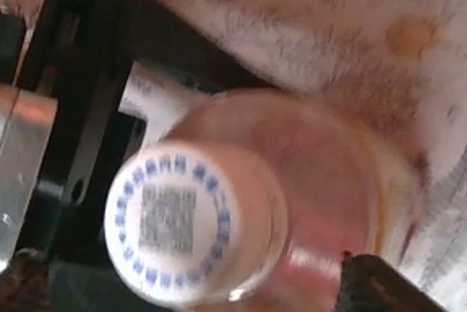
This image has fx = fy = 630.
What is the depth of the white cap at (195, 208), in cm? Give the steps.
True size ≈ 2.9 cm
Opposite edges: (195, 143), (195, 303)
Size in the image = 303 − 143 = 160 px
Distance from the camera = focal length × true size ÷ size in the image = 630 × 2.9 ÷ 160 = 11.4 cm
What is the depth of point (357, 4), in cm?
29.0
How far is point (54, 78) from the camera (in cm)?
20.1
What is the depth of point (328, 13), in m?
0.29
